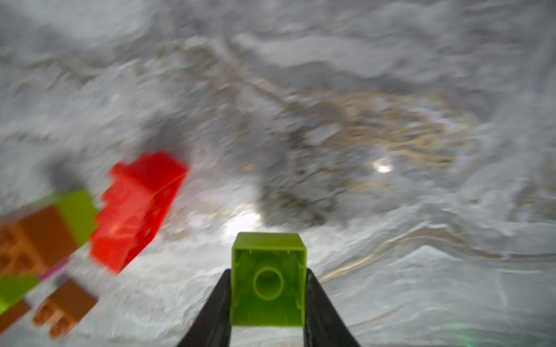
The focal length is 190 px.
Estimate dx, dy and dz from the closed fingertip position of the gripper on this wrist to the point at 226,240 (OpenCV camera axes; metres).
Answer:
(-0.030, -0.007, 0.034)

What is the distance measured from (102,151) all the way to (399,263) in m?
0.191

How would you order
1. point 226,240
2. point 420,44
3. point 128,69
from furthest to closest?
point 226,240, point 128,69, point 420,44

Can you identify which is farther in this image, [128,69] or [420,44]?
[128,69]

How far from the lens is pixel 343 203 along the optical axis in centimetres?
10.7

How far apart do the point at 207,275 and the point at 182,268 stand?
0.020 metres

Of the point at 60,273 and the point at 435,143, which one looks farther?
the point at 60,273

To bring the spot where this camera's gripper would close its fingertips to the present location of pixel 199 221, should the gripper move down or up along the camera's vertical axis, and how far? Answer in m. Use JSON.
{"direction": "up", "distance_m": 0.019}

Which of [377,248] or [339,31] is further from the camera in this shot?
[377,248]

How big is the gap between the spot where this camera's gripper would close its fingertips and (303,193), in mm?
45

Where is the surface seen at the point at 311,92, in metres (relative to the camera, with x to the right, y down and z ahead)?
(0.019, -0.034, 0.091)

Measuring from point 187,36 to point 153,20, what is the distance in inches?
0.70

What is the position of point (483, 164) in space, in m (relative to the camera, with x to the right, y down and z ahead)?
(0.099, -0.002, 0.090)

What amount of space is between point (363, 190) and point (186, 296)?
0.153 m

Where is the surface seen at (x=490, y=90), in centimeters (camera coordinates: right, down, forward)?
(9.1, -3.1, 8.0)

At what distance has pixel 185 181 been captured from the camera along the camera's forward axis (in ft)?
0.389

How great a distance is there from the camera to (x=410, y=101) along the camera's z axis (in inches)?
3.37

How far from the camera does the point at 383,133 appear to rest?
0.092 m

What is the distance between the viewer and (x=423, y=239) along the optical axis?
107mm

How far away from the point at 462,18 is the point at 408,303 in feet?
0.468

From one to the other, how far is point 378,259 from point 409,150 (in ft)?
0.207

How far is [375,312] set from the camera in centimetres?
13.0

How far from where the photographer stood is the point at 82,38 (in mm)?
99

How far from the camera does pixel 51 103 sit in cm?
11.5

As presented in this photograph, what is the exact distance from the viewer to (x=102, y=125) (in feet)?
0.376

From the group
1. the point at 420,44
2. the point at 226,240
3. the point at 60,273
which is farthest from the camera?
the point at 60,273

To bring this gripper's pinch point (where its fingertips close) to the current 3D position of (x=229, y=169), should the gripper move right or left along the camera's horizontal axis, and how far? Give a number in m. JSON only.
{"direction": "left", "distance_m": 0.024}
